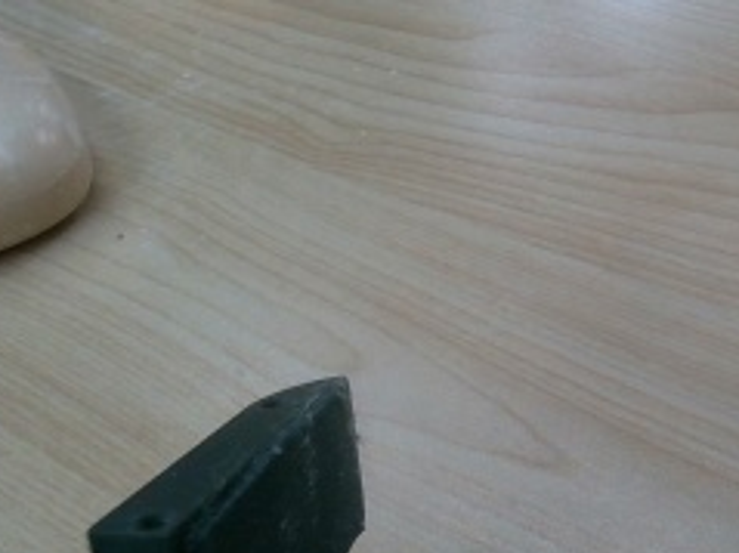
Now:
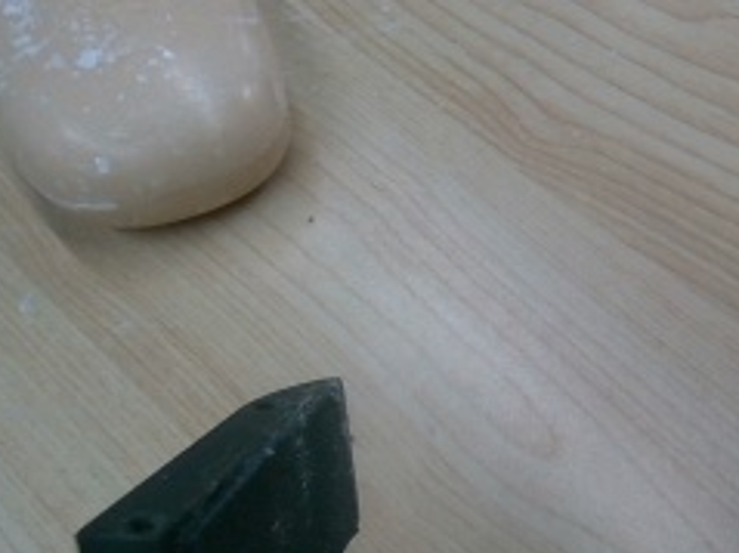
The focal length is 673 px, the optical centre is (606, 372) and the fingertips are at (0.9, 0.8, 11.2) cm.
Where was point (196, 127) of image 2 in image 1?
out of view
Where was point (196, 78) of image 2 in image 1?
out of view
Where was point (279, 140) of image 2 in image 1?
[78, 171]
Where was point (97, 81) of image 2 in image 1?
out of view
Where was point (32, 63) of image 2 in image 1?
out of view
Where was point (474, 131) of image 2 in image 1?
[270, 146]
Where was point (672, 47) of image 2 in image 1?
[446, 60]
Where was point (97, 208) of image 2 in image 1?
out of view
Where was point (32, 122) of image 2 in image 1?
out of view
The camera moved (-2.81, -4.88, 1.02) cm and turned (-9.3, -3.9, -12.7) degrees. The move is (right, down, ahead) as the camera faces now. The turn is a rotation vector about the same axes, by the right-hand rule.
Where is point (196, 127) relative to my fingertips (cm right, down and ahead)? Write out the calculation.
In image 1: out of view, so can't triangulate
Depth ≈ 13.4 cm
Right of the camera = (x - centre x) · depth / focal length = (196 - 606) · 13.4 / 673 = -8.2 cm
Down from the camera = (y - centre y) · depth / focal length = (127 - 372) · 13.4 / 673 = -4.9 cm
From the fingertips = (right, down, depth) - fingertips = (-8.2, -4.9, 13.4) - (0.9, 0.8, 11.2) = (-9.1, -5.7, 2.2) cm
Between the fingers? no
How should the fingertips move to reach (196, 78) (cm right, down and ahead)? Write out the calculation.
In image 1: out of view, so can't triangulate
Depth ≈ 13.6 cm
Right of the camera = (x - centre x) · depth / focal length = (196 - 606) · 13.6 / 673 = -8.3 cm
Down from the camera = (y - centre y) · depth / focal length = (78 - 372) · 13.6 / 673 = -5.9 cm
From the fingertips = (right, down, depth) - fingertips = (-8.3, -5.9, 13.6) - (0.9, 0.8, 11.2) = (-9.2, -6.7, 2.4) cm
Between the fingers? no
